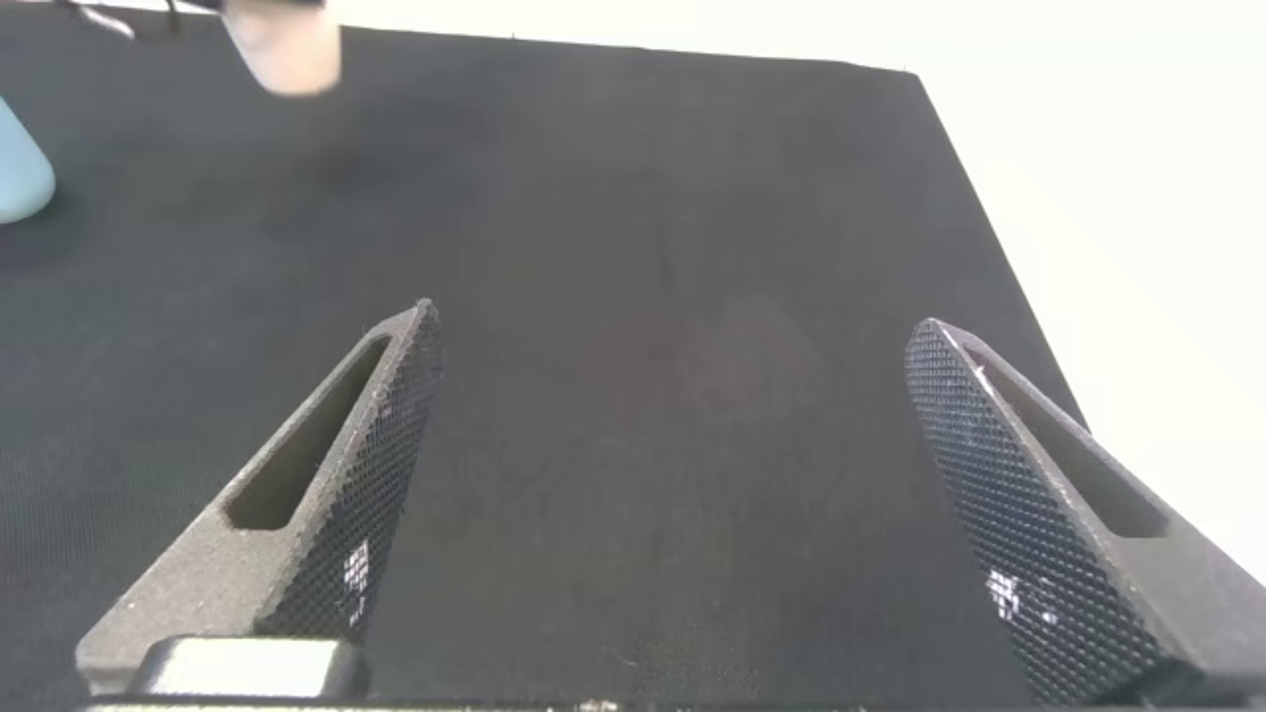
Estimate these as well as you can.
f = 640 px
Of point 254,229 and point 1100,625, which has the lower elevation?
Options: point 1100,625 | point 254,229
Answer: point 254,229
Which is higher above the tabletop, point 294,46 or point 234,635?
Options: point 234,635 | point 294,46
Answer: point 234,635
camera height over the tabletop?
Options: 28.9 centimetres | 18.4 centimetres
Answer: 28.9 centimetres
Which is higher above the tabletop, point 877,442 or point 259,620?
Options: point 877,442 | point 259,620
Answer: point 259,620
